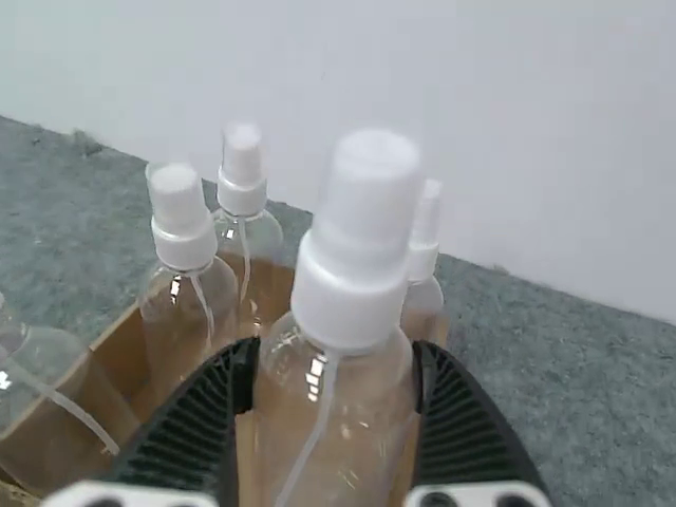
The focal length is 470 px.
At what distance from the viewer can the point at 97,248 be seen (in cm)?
43.1

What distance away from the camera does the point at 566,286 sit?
47.0 centimetres

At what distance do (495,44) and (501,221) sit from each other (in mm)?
161

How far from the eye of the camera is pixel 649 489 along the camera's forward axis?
32.4cm

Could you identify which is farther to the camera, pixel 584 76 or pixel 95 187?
pixel 95 187

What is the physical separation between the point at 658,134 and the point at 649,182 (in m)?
0.041

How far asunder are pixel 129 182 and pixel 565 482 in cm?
49.3

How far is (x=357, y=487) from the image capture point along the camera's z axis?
127mm

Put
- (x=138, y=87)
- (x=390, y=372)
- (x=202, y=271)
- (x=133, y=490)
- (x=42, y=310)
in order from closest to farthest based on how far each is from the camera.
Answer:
(x=133, y=490), (x=390, y=372), (x=202, y=271), (x=42, y=310), (x=138, y=87)

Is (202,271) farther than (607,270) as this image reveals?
No

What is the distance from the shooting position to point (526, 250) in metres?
0.467

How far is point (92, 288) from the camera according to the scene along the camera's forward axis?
38.8 centimetres

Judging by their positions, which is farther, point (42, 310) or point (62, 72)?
point (62, 72)

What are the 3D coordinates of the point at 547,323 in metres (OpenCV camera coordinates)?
(0.182, 0.063, 0.434)

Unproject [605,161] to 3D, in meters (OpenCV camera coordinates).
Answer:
(0.215, -0.078, 0.397)

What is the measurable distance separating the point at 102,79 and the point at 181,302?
1.300 ft

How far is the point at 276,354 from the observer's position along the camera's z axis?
0.377 feet

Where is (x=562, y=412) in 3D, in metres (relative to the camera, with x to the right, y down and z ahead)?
(0.162, 0.119, 0.360)

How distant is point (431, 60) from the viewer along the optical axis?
0.401 m

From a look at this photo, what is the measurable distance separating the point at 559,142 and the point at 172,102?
0.377 metres

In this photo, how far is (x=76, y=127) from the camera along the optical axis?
0.547 metres

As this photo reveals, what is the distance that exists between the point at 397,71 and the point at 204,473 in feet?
1.291

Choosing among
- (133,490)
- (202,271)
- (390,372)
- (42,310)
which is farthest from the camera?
(42,310)
